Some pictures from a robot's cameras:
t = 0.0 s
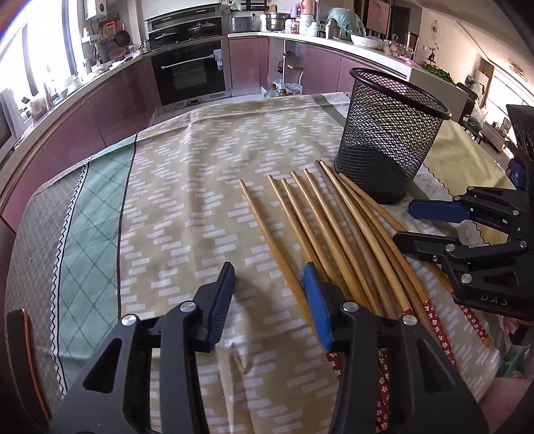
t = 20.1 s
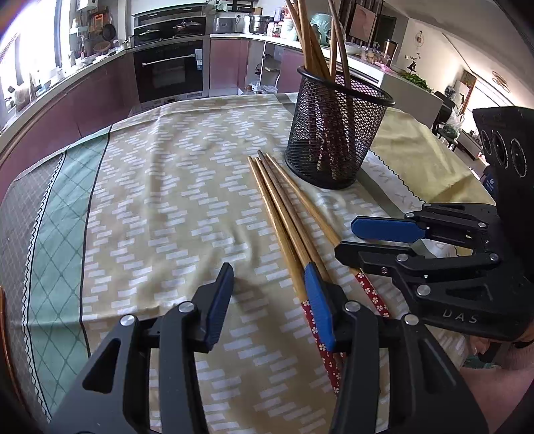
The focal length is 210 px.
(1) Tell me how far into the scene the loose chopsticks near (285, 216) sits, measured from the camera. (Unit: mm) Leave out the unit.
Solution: 158
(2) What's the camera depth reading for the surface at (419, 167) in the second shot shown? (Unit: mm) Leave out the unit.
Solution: 255
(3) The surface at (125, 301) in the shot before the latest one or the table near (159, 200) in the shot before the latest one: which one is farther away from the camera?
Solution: table near (159, 200) in the shot before the latest one
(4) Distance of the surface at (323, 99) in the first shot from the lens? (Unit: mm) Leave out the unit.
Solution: 290
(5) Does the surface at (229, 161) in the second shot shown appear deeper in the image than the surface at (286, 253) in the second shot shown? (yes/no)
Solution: yes
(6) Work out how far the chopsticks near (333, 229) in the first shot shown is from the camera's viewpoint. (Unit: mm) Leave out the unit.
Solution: 145
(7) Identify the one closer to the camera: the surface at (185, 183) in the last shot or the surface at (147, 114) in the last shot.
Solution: surface at (185, 183) in the last shot
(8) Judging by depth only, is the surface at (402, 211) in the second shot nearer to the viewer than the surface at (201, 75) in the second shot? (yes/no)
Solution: yes
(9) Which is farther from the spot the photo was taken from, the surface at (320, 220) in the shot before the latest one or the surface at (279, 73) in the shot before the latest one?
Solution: surface at (279, 73) in the shot before the latest one
